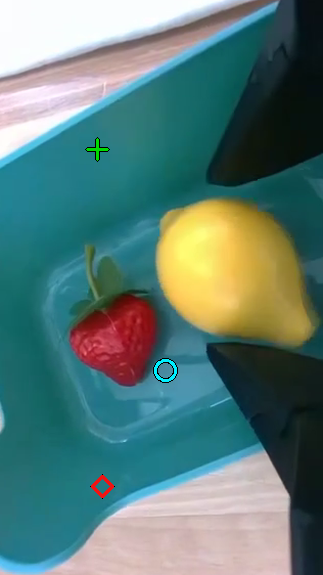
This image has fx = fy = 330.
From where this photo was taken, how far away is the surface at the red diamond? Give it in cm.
It's roughly 10.2 cm from the lens.

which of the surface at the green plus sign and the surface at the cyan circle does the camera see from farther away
The more distant is the surface at the cyan circle.

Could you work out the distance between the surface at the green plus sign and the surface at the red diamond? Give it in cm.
Roughly 10.3 cm in a straight line.

